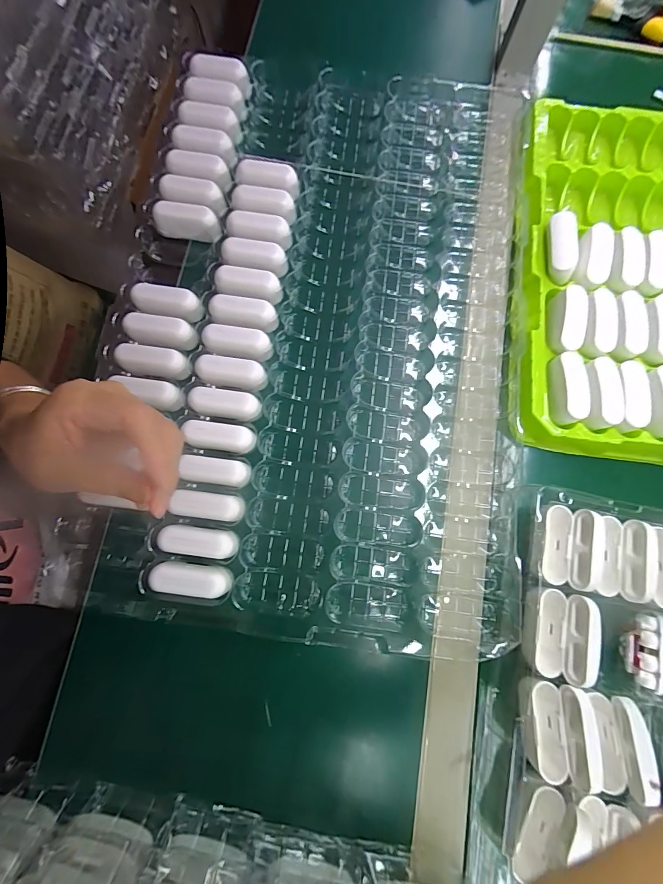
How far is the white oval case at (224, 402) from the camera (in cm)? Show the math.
Edge pixels: (187, 398), (260, 410)
True size ≈ 6.8 cm
Size in the image = √((260 - 187)² + (410 - 398)²) = 74 px
Focal length ≈ 360 px
Distance = focal length · true size / size in the image = 360 · 6.8 / 74 = 33.1 cm
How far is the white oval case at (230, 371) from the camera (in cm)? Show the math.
Edge pixels: (194, 367), (266, 378)
True size ≈ 6.7 cm
Size in the image = √((266 - 194)² + (378 - 367)²) = 73 px
Distance = focal length · true size / size in the image = 360 · 6.7 / 73 = 33.0 cm
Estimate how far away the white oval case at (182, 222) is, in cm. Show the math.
Edge pixels: (152, 218), (220, 227)
True size ≈ 7.0 cm
Size in the image = √((220 - 152)² + (227 - 218)²) = 69 px
Distance = focal length · true size / size in the image = 360 · 7.0 / 69 = 36.5 cm
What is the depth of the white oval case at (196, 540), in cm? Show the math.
Edge pixels: (155, 538), (238, 548)
True size ≈ 7.2 cm
Size in the image = √((238 - 155)² + (548 - 538)²) = 84 px
Distance = focal length · true size / size in the image = 360 · 7.2 / 84 = 30.9 cm
